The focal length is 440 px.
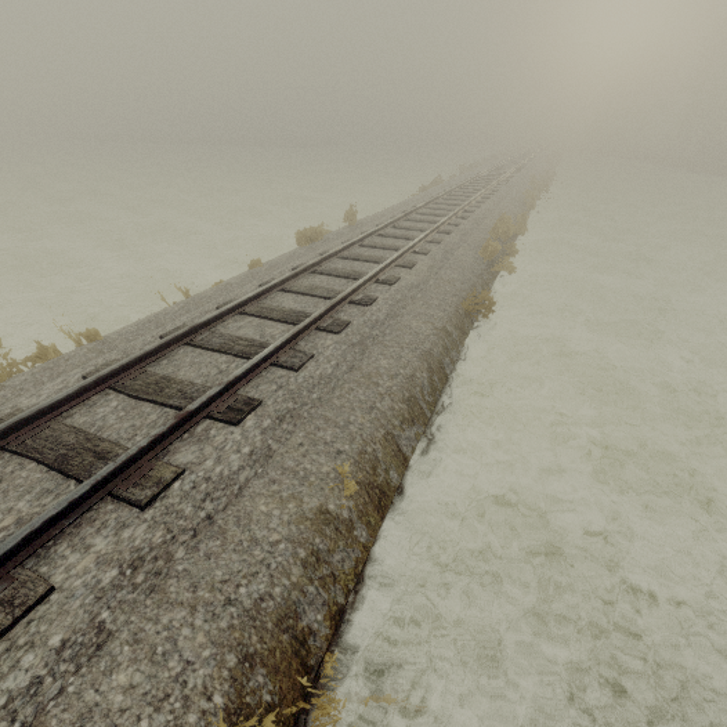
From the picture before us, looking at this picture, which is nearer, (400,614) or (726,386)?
(400,614)

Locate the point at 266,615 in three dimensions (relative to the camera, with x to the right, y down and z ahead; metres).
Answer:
(-0.76, 1.97, 3.37)

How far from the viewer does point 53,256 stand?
1514cm

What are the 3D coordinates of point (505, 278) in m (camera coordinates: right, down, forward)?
(4.29, -2.57, 13.73)

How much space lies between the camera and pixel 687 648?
429 centimetres

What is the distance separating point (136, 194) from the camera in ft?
88.3

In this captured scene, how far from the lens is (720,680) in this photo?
405 centimetres

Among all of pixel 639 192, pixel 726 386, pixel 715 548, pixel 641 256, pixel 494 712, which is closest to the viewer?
pixel 494 712

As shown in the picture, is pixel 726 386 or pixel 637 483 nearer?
pixel 637 483

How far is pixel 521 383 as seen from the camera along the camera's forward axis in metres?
8.80

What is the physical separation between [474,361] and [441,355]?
4.91ft

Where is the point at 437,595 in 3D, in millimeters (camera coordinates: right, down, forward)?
(769, 2434, 4612)

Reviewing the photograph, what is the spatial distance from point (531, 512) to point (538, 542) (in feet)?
1.63

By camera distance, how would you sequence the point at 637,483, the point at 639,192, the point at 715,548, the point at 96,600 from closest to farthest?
the point at 96,600, the point at 715,548, the point at 637,483, the point at 639,192

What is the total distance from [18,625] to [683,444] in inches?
344

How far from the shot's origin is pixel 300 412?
18.2 ft

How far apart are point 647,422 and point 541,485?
297cm

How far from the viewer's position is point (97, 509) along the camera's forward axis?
3894 millimetres

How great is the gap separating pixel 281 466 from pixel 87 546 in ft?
6.15

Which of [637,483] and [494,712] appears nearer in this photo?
[494,712]
